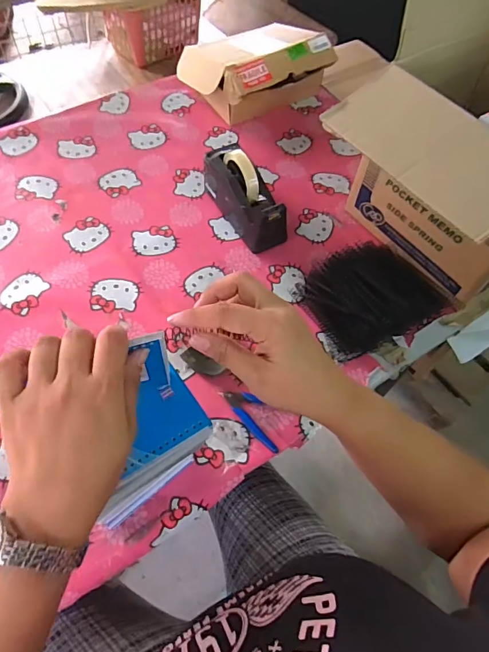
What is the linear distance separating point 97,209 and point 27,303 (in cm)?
23.8

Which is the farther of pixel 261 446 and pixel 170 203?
pixel 170 203

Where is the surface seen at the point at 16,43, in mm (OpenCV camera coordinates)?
(-859, -1061, 1597)

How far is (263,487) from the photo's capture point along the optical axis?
0.656 meters

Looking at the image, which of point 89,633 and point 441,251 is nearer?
point 89,633

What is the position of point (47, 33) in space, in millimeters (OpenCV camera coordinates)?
(-753, -1119, 1625)

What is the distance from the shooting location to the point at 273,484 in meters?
0.661

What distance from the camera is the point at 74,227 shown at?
811 mm

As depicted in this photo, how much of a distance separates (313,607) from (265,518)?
1.099ft

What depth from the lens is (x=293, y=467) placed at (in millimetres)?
1290

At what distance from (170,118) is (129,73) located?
2.924ft

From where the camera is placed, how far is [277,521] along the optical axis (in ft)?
1.997

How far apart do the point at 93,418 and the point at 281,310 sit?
0.497 feet

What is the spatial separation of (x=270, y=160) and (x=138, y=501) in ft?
2.410

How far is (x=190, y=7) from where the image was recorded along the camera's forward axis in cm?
159.9

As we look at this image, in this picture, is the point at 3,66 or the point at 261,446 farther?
the point at 3,66

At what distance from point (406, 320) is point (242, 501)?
0.398 metres

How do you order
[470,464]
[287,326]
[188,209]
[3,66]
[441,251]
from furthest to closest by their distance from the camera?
1. [3,66]
2. [188,209]
3. [441,251]
4. [470,464]
5. [287,326]

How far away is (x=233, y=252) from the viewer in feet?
2.640

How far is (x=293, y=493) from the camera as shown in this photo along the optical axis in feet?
2.197

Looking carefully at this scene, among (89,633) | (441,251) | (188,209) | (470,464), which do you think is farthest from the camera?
(188,209)

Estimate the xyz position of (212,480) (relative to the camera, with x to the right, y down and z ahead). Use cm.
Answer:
(-4.5, 21.7, 59.6)

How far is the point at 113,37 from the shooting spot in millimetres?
1634
